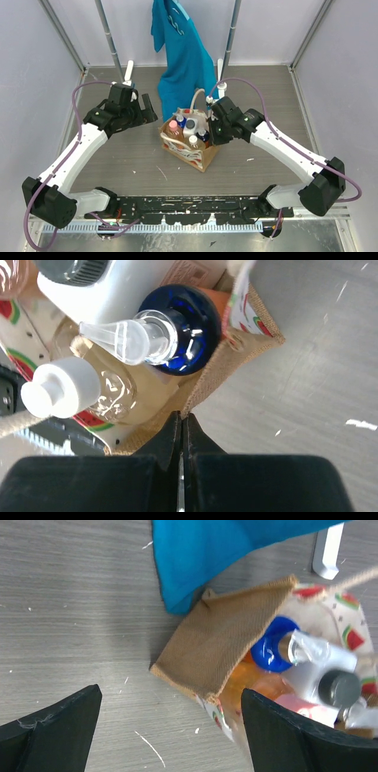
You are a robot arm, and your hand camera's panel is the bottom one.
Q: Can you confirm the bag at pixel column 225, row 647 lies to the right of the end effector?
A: yes
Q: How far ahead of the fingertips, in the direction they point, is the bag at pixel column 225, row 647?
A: 0.074 m
